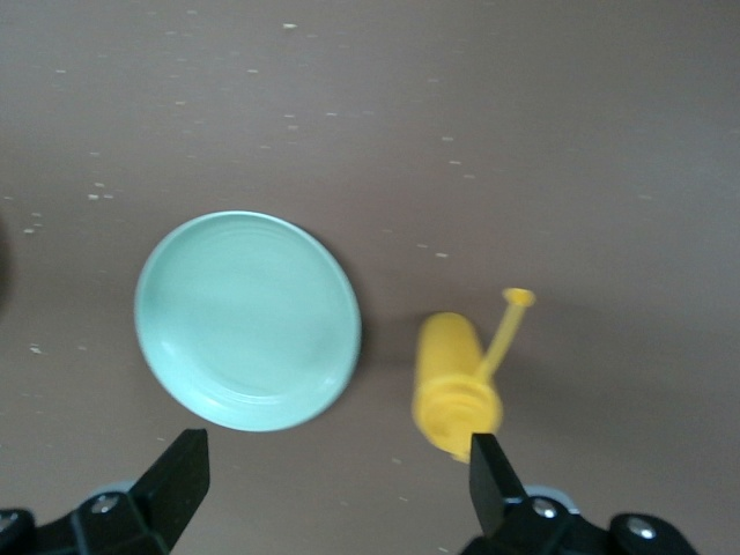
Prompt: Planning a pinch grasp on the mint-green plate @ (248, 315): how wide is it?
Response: Measured across, the mint-green plate @ (248, 315) comes to 20.1 centimeters.

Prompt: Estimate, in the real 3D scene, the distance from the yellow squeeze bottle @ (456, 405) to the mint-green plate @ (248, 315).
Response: distance from the yellow squeeze bottle @ (456, 405) to the mint-green plate @ (248, 315) is roughly 22.6 centimeters

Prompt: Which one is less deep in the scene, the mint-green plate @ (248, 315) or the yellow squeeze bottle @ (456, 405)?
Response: Between the mint-green plate @ (248, 315) and the yellow squeeze bottle @ (456, 405), the one that comes first in depth is the yellow squeeze bottle.

